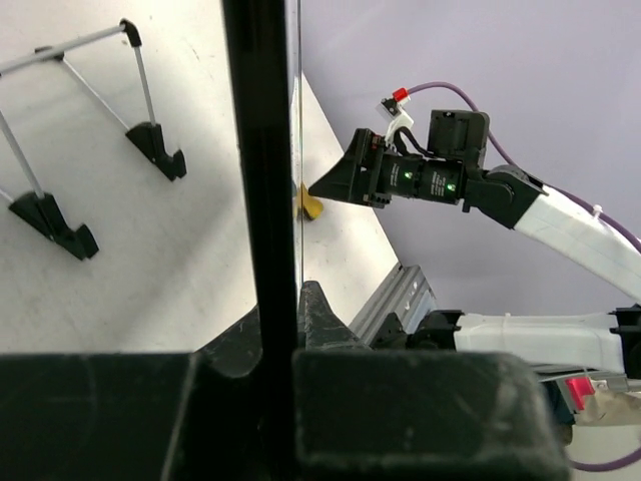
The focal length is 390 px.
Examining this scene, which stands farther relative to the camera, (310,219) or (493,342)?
(310,219)

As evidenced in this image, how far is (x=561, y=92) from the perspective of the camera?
0.66 metres

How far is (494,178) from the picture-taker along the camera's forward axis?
1.538ft

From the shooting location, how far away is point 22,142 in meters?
0.35

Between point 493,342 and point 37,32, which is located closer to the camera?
point 37,32

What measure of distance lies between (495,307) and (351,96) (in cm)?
55.2

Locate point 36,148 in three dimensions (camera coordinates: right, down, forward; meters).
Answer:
(-0.255, -0.088, 0.358)

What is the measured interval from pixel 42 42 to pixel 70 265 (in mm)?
235

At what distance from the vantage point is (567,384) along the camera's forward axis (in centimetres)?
146.7

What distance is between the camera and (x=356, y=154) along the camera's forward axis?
525 millimetres

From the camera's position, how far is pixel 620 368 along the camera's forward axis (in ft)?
1.50

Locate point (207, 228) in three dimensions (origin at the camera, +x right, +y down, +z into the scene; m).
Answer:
(-0.129, -0.019, 0.482)

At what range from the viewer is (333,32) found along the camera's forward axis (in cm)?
78.0

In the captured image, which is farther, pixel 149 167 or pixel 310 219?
pixel 310 219

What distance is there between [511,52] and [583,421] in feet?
5.42

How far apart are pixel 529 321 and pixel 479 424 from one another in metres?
0.57

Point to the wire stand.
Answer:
[149,144]

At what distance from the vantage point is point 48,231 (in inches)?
13.10
